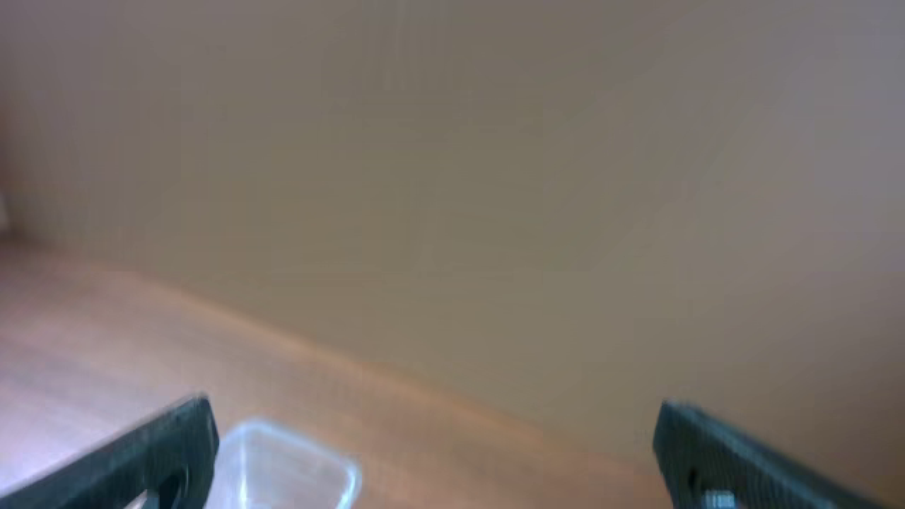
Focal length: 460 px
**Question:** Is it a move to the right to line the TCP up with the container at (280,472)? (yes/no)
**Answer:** No.

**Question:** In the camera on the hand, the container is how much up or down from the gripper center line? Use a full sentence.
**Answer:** According to the wrist camera, the container sits relative to the claw's center line at 28.9 centimeters down.

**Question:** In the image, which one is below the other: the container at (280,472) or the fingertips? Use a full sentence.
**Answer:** The container at (280,472) appears below the fingertips in the image.

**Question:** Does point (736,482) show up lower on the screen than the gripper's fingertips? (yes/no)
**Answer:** Yes.

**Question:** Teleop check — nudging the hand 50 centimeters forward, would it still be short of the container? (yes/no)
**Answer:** No.

